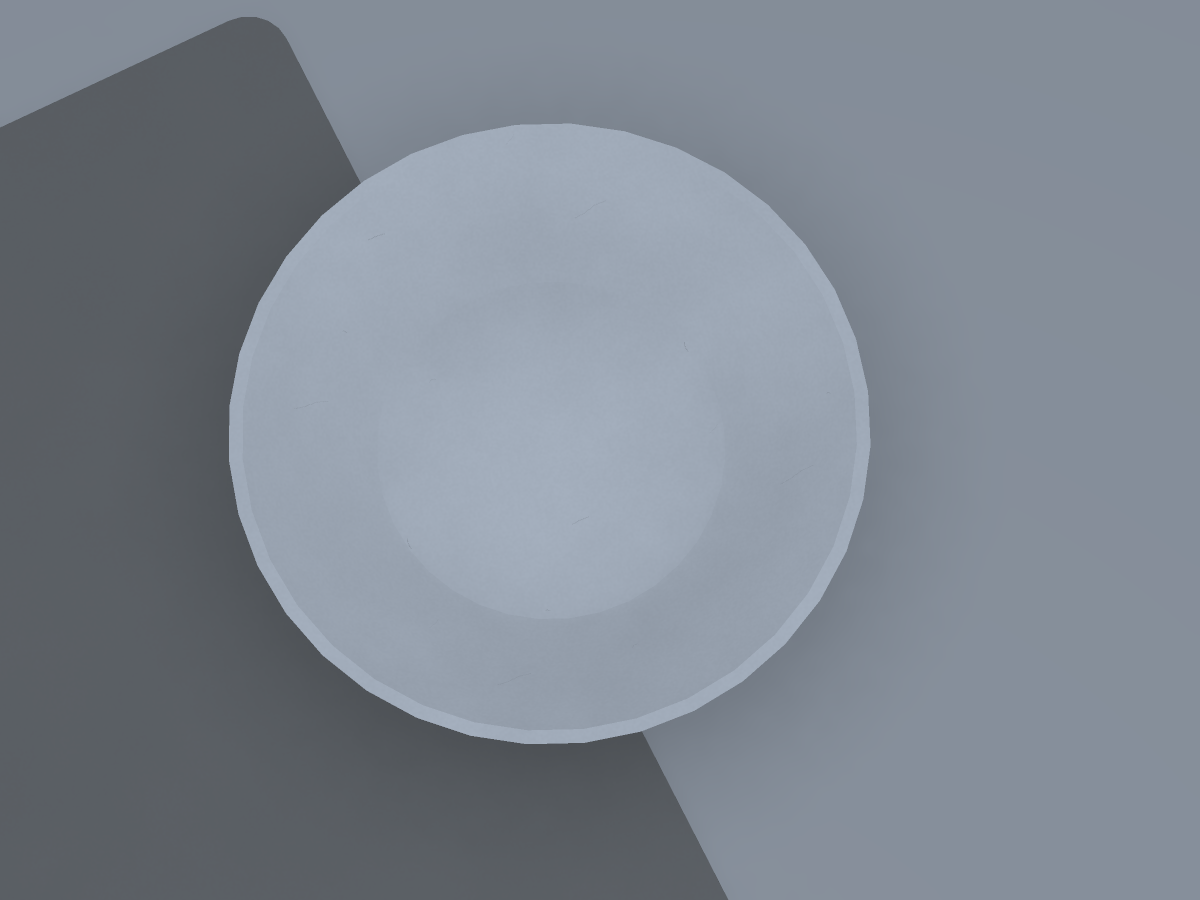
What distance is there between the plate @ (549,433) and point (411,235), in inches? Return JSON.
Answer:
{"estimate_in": 2.1}
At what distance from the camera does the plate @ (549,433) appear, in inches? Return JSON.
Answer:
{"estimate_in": 27.8}
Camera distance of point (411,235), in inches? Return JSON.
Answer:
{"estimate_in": 27.8}
